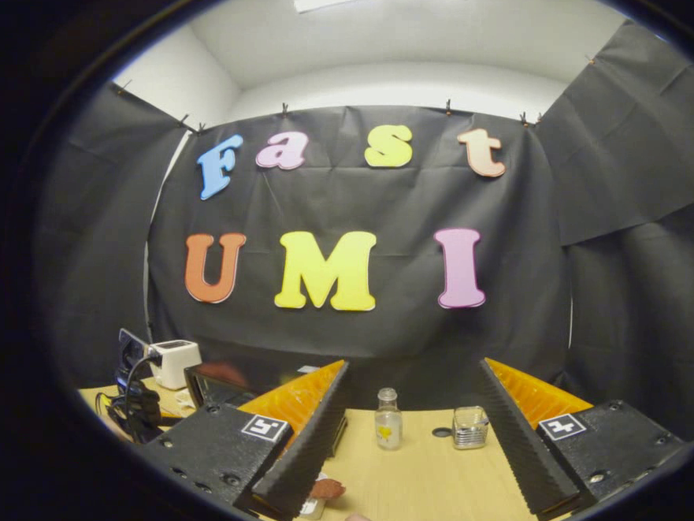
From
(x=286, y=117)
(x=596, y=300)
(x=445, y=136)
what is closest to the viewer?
(x=596, y=300)

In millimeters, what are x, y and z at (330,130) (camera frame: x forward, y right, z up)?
(1020, -112, 667)

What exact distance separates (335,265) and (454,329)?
1.541 feet

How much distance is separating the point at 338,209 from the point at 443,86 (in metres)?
1.560

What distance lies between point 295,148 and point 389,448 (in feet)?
4.027

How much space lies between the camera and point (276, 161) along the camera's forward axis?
1003mm

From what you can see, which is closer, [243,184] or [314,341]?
[314,341]

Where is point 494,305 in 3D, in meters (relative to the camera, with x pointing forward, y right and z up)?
(0.724, 0.483, -0.173)

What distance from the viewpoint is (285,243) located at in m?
0.926

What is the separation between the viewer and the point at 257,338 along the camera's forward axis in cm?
84.1

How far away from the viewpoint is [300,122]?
1.054 metres

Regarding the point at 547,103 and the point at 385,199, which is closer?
the point at 385,199

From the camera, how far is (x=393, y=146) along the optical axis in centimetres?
94.4

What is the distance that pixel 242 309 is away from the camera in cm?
87.6

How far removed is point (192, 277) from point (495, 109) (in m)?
1.706

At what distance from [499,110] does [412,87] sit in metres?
0.844

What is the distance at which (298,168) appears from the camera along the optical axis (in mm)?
989

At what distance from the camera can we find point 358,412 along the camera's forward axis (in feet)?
2.137

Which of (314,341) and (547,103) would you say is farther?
(547,103)

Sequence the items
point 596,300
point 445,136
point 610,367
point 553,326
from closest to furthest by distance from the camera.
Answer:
point 610,367
point 596,300
point 553,326
point 445,136

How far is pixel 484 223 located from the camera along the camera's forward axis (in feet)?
2.575

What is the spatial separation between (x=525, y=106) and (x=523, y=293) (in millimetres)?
1727

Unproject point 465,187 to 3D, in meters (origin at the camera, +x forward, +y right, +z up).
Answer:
(0.840, 0.431, 0.317)
